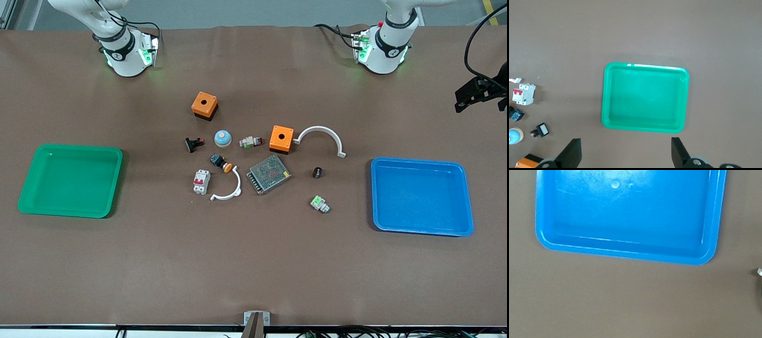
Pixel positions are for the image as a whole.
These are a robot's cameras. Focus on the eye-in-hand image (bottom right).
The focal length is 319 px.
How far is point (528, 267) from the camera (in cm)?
62.8
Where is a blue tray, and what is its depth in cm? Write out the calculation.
Pixel: (548, 170)
Edges: (537, 171), (723, 192)
Span in the image = sqrt((723 - 537)^2 + (192 - 171)^2) = 187 px
True span ≈ 33.0 cm
Depth = focal length * true span / span in the image = 319 * 33.0 / 187 = 56.3 cm
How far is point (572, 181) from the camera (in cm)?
58.9
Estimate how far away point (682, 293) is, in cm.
62.5
